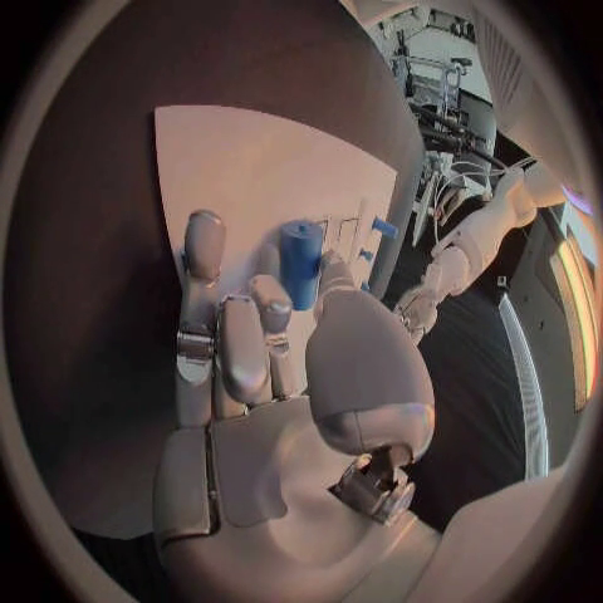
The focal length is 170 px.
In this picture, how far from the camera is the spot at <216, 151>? 7.4 centimetres
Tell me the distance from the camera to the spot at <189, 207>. 7.7 centimetres
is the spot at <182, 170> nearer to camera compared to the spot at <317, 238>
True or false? true
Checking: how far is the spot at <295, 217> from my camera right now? 13.9 centimetres
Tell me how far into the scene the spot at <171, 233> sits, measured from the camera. 7.5 centimetres
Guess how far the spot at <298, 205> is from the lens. 13.5 centimetres
